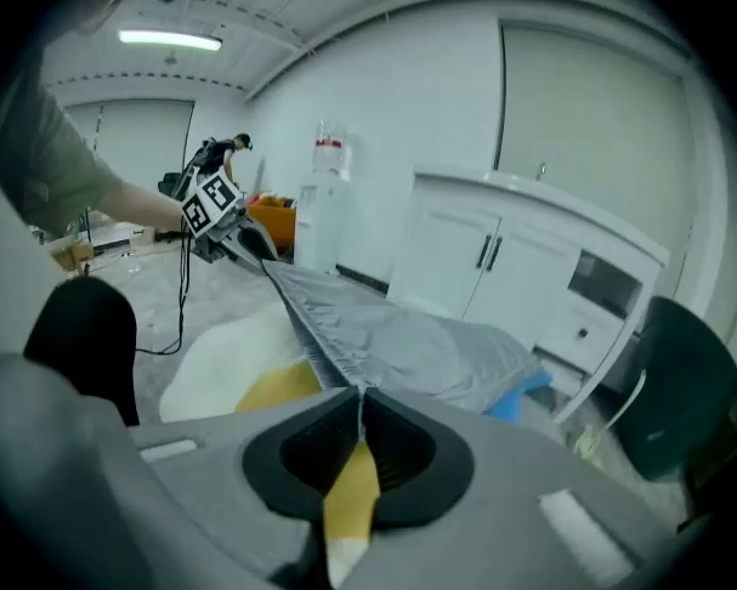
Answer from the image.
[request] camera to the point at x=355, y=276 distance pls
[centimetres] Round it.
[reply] Roughly 158 centimetres.
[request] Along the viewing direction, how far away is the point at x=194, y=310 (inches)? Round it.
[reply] 31 inches from the camera.
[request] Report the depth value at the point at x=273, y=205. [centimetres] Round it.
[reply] Around 157 centimetres.
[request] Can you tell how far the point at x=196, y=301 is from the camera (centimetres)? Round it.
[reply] It's 86 centimetres away.
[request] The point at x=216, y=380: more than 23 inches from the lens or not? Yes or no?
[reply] no
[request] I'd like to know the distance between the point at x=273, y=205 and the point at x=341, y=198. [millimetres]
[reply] Estimated: 738 millimetres.
